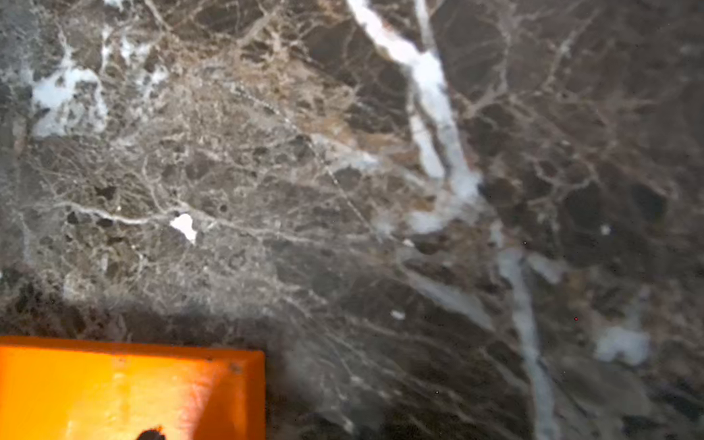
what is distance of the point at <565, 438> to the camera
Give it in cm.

approx. 10.6 cm

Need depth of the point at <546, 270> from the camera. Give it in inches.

approx. 4.3 in

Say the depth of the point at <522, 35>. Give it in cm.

approx. 11.2 cm

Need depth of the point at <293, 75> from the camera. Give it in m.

approx. 0.118 m

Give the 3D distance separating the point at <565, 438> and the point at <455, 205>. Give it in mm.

approx. 48 mm

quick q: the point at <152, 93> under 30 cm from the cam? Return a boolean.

true

